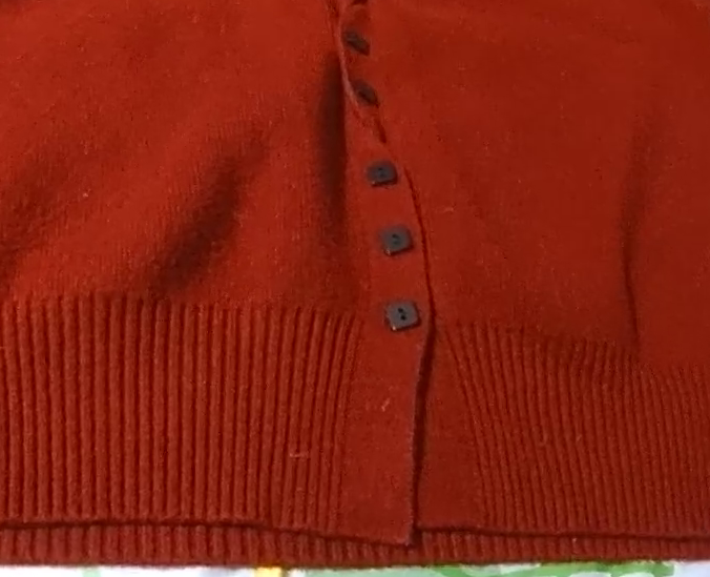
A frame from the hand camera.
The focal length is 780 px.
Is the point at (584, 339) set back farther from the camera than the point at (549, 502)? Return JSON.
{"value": true}
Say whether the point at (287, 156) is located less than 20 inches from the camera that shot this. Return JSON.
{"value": true}
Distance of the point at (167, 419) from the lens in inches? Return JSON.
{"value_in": 8.2}
